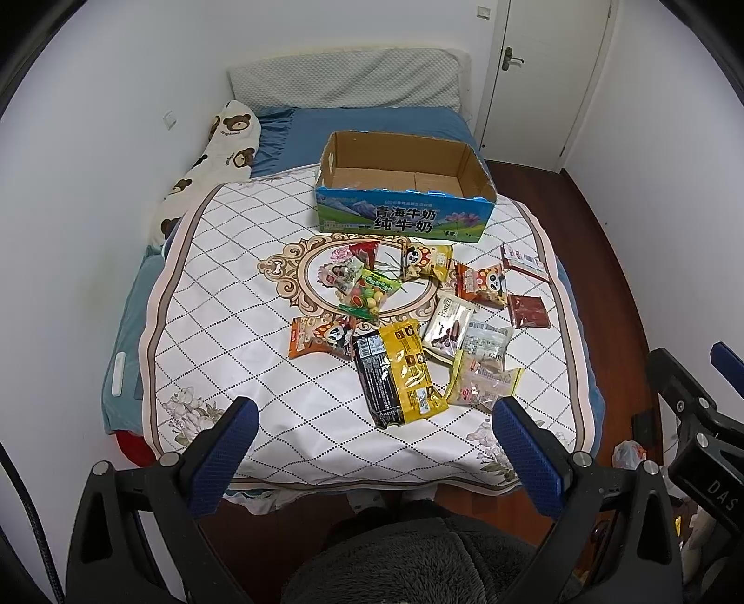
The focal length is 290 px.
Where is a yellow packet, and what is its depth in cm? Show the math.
Position in the image: (401, 395)
Edges: (362, 387), (425, 364)
Size in the image = √((425 − 362)² + (387 − 364)²) = 67 px
True size ≈ 9.9 cm
Distance from the camera = focal length × true size ÷ size in the image = 290 × 9.9 ÷ 67 = 42.9 cm
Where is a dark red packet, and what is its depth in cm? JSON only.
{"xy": [528, 311], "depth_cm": 47.3}
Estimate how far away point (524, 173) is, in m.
1.89
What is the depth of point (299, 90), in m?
1.37
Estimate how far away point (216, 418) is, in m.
0.40
